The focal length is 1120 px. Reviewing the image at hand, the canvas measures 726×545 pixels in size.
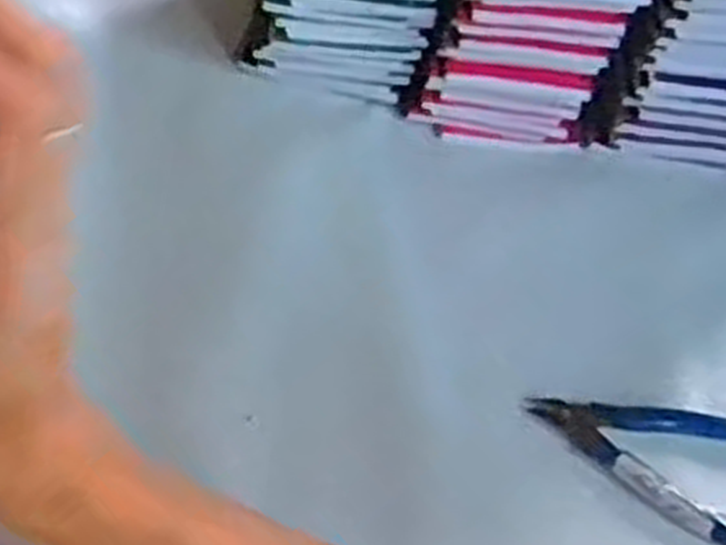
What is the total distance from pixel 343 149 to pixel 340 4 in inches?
3.32

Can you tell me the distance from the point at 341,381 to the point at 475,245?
111 mm

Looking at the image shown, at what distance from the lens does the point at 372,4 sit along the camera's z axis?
2.122 feet

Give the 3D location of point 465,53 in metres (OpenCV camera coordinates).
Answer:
(0.054, -0.121, 0.659)

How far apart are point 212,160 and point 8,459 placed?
1.282ft

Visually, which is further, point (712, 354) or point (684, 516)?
point (712, 354)

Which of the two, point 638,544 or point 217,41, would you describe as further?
point 217,41

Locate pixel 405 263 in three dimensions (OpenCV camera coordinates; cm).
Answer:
(2.1, -0.4, 62.8)

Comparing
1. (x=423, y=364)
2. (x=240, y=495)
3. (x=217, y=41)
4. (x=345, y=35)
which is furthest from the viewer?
(x=217, y=41)

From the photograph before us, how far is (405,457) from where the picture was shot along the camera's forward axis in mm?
565

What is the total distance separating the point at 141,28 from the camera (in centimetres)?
73.7

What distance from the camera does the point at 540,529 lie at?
554 mm

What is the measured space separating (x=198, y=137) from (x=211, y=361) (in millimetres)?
159

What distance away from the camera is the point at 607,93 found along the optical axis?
0.69m

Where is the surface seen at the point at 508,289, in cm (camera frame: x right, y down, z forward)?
(7.5, 1.0, 62.1)

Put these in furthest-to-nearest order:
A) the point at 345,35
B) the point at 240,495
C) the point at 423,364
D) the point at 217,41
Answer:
1. the point at 217,41
2. the point at 345,35
3. the point at 423,364
4. the point at 240,495

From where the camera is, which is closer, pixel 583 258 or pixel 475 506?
pixel 475 506

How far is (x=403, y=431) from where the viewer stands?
573 mm

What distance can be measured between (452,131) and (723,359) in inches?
8.13

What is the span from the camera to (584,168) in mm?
696

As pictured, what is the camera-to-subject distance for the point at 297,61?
68.8 cm

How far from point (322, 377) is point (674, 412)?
7.11 inches

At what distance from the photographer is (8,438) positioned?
0.28 m
